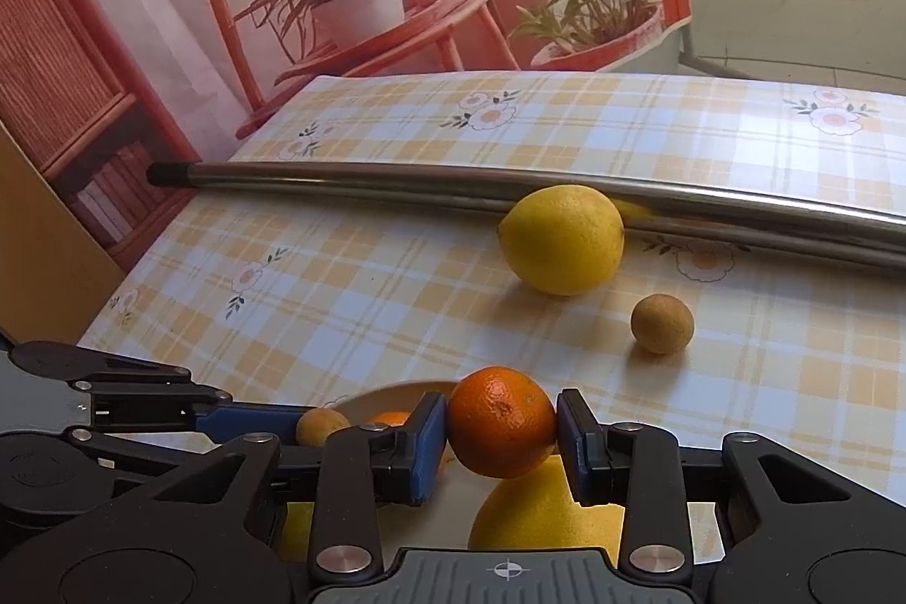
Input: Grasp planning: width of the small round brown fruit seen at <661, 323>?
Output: 30 mm
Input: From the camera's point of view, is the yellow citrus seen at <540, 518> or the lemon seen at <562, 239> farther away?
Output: the lemon
